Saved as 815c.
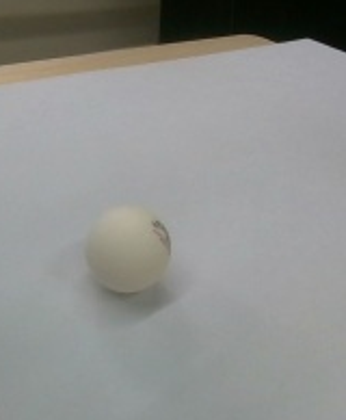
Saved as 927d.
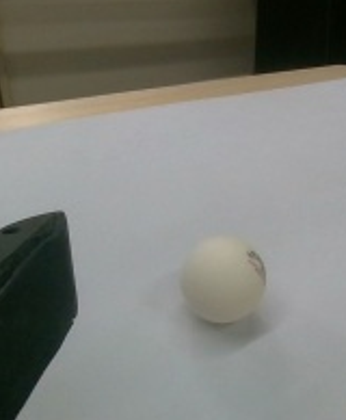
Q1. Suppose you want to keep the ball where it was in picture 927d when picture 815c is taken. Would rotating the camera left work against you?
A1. no

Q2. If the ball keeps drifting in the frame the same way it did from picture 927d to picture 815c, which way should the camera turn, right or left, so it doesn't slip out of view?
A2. left

